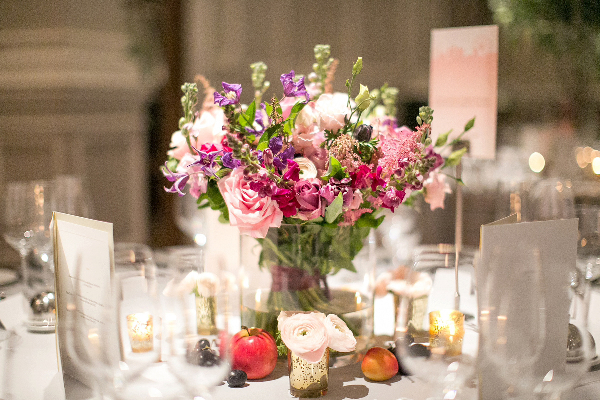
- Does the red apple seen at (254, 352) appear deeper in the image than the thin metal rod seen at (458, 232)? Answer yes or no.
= No.
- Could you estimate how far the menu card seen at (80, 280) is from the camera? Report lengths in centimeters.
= 109.9
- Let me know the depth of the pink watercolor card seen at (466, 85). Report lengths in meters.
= 1.417
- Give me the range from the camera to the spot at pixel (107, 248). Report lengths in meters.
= 1.077
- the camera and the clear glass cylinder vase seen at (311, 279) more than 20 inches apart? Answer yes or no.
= Yes.
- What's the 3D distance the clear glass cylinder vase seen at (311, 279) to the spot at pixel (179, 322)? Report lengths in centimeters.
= 29.7
